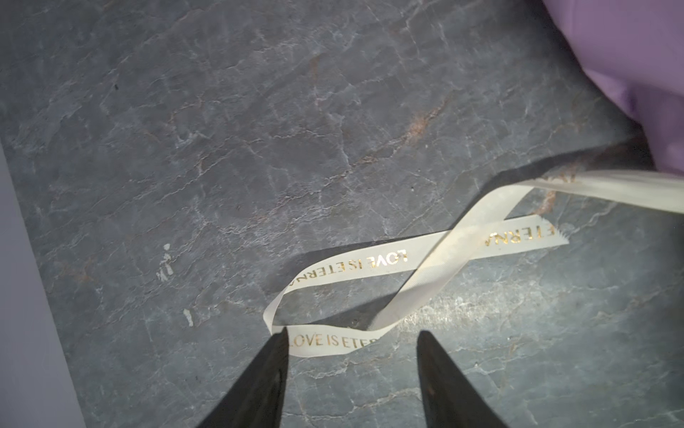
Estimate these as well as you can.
(1) In the approach direction, what's the distance between the fingertips and the cream printed ribbon?
Solution: About 103 millimeters
(2) Could you tell me how far to the left or right the cream printed ribbon is from the fingers?
Solution: 115 millimeters right
